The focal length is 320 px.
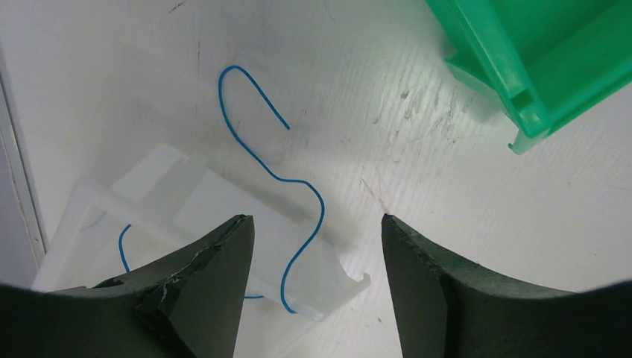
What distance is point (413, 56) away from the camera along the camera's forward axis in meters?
0.187

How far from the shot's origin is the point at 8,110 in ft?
0.700

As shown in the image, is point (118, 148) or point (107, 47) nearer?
point (107, 47)

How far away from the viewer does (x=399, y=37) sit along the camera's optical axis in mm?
182

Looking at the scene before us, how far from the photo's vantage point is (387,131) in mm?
210

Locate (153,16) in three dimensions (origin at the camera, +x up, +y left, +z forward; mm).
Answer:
(95, 96, 182)

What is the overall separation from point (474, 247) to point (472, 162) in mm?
75

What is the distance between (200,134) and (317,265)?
0.135 metres

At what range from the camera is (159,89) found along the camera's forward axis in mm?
202

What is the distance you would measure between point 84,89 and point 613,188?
0.361m

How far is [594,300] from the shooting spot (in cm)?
3.8

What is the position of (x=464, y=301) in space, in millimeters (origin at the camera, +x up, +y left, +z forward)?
(-24, -29, 65)

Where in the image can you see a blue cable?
[317, 192]

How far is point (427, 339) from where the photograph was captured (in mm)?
88

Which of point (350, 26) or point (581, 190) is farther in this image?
point (581, 190)

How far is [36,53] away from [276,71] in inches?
5.81

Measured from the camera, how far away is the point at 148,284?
6.9 centimetres

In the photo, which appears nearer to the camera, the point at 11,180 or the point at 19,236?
the point at 11,180
